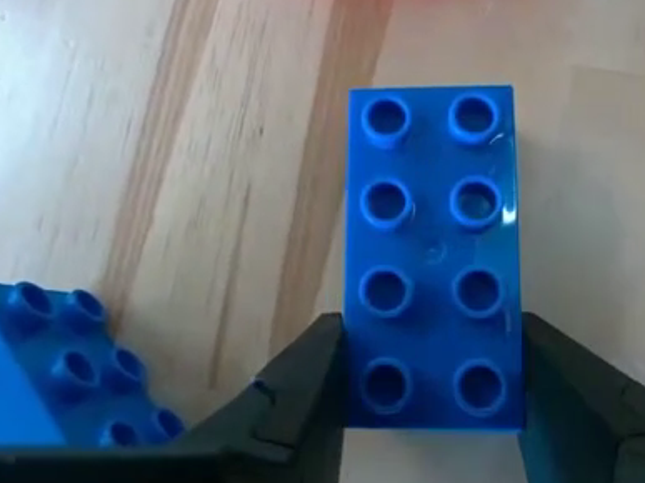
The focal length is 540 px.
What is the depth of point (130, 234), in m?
0.13
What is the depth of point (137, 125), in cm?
13.1
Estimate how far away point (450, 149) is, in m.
0.10
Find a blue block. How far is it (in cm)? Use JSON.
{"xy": [432, 312], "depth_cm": 9.3}
